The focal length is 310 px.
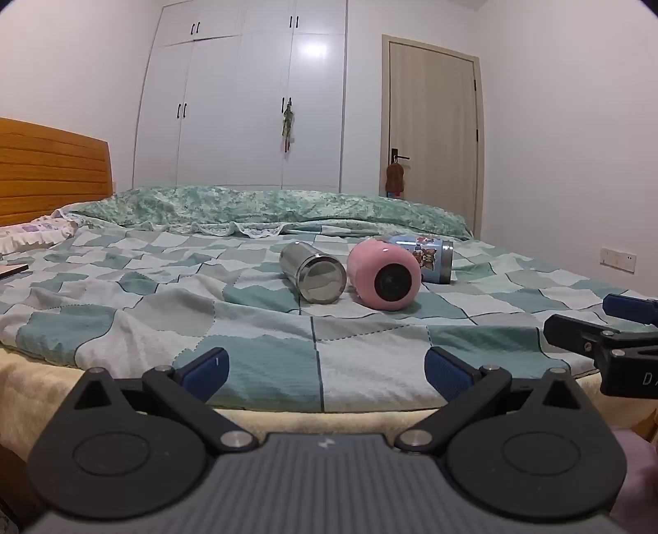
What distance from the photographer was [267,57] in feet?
6.324

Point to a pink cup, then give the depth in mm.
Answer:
[385,273], 342 mm

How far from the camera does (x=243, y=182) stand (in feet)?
7.037

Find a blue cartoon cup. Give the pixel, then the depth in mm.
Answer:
[428, 257], 474 mm

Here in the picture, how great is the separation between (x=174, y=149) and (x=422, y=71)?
2.082 meters

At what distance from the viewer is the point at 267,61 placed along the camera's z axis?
193.7 cm

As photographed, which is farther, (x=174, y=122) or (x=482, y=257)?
(x=174, y=122)

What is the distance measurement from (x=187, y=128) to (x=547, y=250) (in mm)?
2701

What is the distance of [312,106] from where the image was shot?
2.052 m

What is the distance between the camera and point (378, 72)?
6.623ft

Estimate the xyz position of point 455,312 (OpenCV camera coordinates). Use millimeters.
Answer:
(152, 45, 344)

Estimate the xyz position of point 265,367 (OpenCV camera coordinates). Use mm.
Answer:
(-44, 64, 205)

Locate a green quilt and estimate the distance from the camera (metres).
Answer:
(267,206), 1.129 metres

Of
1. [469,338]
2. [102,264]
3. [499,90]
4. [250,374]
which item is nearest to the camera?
[250,374]

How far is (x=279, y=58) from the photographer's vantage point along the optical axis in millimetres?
1938

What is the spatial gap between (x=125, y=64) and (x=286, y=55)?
129.4 cm

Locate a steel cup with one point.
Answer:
[314, 271]

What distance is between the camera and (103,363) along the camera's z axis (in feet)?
0.576

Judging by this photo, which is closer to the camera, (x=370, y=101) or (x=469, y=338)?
(x=469, y=338)

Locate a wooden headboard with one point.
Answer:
[49,169]

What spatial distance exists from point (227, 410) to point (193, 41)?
282.4cm

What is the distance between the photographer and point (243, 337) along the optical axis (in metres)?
0.258
